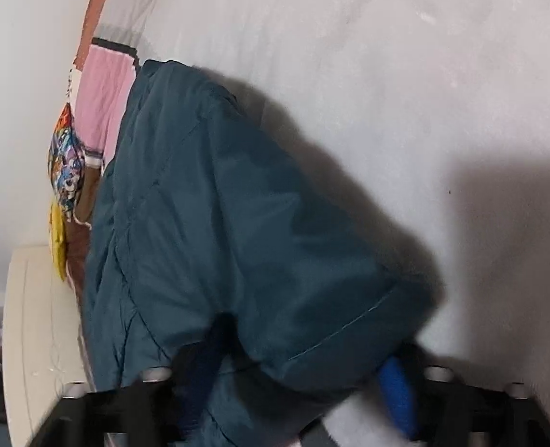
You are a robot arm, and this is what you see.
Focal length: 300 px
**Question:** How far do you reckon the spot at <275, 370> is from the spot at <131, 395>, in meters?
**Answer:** 0.047 m

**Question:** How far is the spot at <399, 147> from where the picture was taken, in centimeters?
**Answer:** It's 10.0 cm away.

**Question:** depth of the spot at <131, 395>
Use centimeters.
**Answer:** I'd say 6.3 cm.

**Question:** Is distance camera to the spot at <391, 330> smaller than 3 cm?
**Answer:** nope

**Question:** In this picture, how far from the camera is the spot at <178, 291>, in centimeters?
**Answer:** It's 12.9 cm away.

